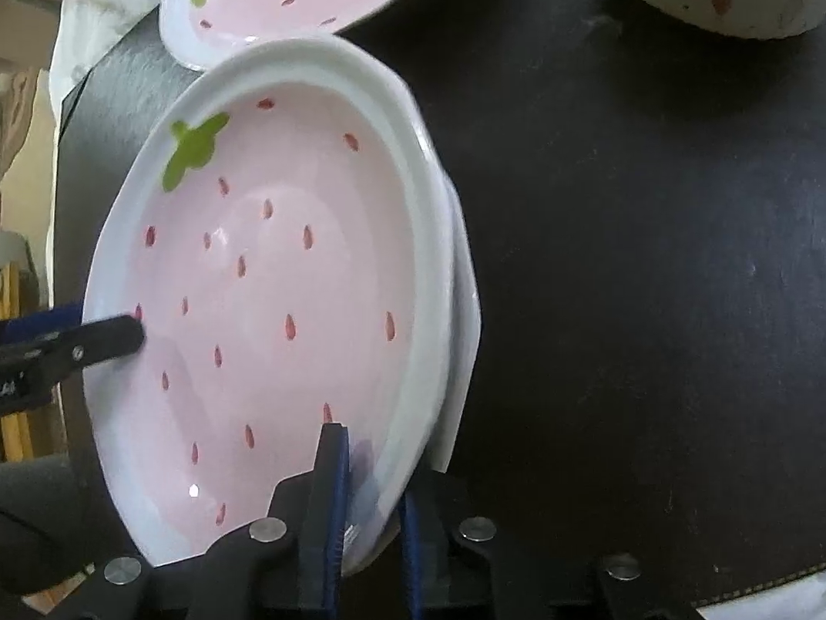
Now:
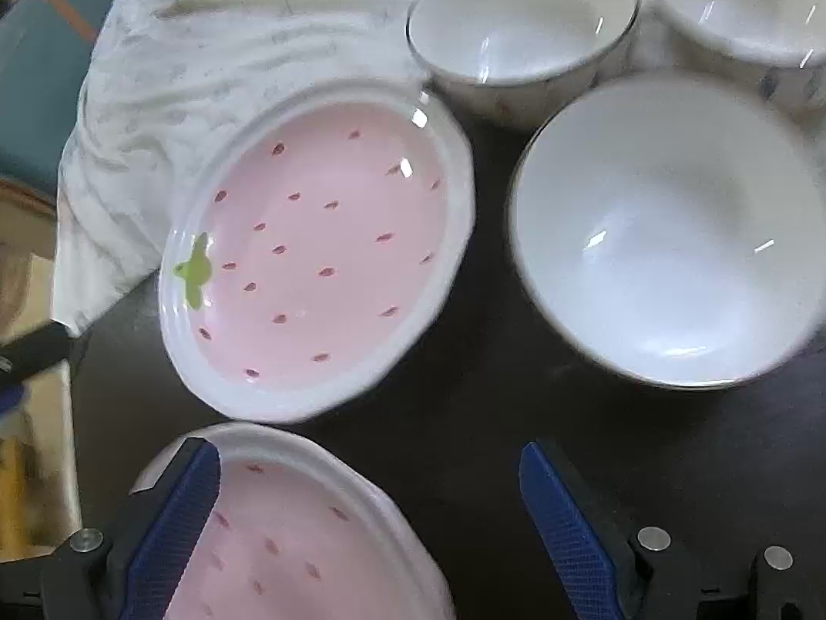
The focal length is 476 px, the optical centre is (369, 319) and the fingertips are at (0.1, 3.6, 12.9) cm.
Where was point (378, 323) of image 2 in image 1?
out of view
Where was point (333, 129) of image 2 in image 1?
out of view
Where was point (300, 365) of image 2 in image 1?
[306, 31]
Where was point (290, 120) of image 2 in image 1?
out of view
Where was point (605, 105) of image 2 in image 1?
out of view
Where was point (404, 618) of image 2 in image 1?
[403, 295]
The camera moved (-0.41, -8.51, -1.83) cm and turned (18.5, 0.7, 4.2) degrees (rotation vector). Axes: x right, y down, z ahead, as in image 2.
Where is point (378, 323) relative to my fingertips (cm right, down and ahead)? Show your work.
Same point in image 1: out of view, so can't triangulate
Depth by eye ~ 22.0 cm
Right of the camera = (x - centre x) * depth / focal length = (378 - 369) * 22.0 / 476 = 0.4 cm
Down from the camera = (y - centre y) * depth / focal length = (323 - 319) * 22.0 / 476 = 0.2 cm
Offset = (right, down, depth) - fingertips = (0.4, 0.2, 22.0) - (0.1, 3.6, 12.9) = (0.3, -3.4, 9.1) cm
Would the fingertips close on that exact spot? no
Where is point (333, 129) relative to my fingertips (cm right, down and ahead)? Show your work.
Same point in image 1: out of view, so can't triangulate
Depth by eye ~ 26.9 cm
Right of the camera ~ -2.2 cm
Down from the camera ~ -11.4 cm
Offset = (right, down, depth) - fingertips = (-2.2, -11.4, 26.9) - (0.1, 3.6, 12.9) = (-2.3, -15.0, 14.0) cm
Would the fingertips close on that exact spot? no
